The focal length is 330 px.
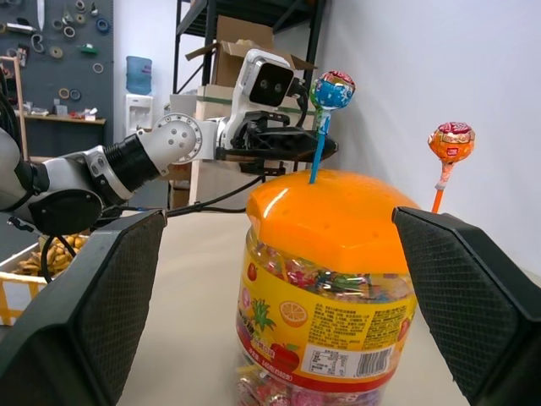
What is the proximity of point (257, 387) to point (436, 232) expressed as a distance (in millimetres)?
263

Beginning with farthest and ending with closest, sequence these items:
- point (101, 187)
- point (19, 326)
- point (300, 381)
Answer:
1. point (101, 187)
2. point (300, 381)
3. point (19, 326)

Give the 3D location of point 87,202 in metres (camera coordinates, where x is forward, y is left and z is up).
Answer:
(0.340, 0.184, -0.002)

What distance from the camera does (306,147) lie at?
0.304 meters

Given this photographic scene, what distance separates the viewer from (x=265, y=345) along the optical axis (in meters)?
0.267

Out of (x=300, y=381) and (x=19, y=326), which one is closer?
(x=19, y=326)

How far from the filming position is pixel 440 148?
254 millimetres

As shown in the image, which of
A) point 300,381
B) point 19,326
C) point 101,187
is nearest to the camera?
point 19,326

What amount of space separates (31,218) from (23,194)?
0.092 feet

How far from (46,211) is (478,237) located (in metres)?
0.360

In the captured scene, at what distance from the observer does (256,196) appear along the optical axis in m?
0.276

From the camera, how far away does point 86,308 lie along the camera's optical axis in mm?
58

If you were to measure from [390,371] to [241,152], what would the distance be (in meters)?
0.230

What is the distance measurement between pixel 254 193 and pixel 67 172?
202mm

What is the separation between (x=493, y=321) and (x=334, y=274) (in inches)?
6.73

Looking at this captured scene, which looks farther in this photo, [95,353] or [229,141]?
[229,141]

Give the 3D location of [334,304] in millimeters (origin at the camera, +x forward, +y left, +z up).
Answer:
(234, -48, -73)

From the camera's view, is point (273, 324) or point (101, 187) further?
point (101, 187)

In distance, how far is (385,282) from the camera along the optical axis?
0.762 feet

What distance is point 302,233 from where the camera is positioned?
237 mm

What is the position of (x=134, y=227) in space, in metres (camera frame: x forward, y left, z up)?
(0.081, 0.032, -0.007)

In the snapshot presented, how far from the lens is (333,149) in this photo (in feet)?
0.936

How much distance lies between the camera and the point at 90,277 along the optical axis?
6.3 cm
